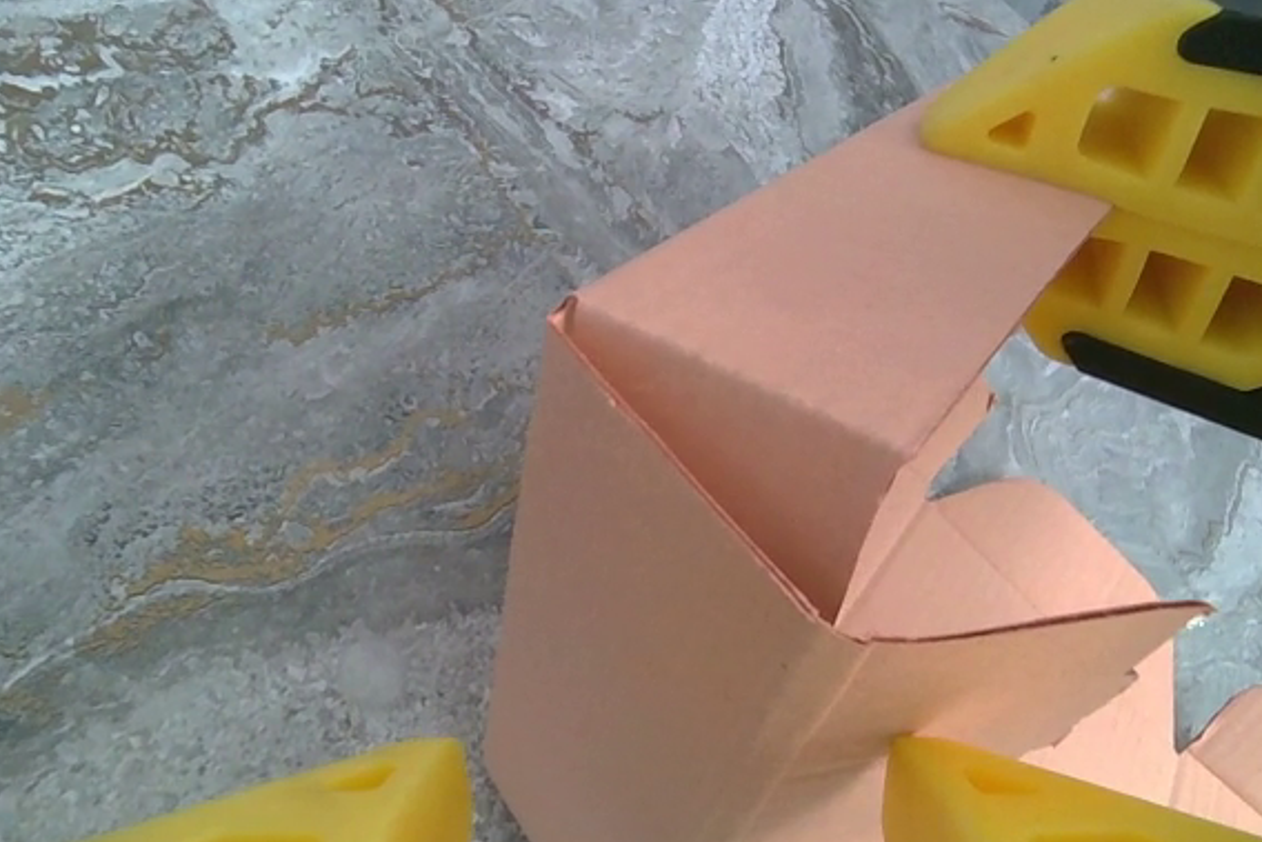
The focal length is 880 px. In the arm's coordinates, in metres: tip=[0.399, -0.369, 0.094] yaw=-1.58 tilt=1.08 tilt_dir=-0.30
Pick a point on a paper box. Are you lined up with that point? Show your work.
Paper box: at (676, 658)
Where the gripper would land if lowered straight down: (676, 787)
Offset right in the image ≈ -0.005 m
Offset up in the image ≈ 0.010 m
Image right, in the arm's axes = (cos(yaw), sin(yaw)) = (cos(-1.58), sin(-1.58)) = (-0.009, -1.000)
Image up, in the arm's axes = (-sin(yaw), cos(yaw)) = (1.000, -0.009)
Move = offset right × image right + offset up × image up = -0.005 × (-0.009, -1.000) + 0.010 × (1.000, -0.009) = (0.010, 0.005) m
Target = tip + move = (0.399, -0.369) + (0.010, 0.005) = (0.409, -0.364) m
Length of the move = √(0.010² + 0.005²) = 0.011 m
Lined up (within 0.02 m)? 0.011 < 0.02, so yes
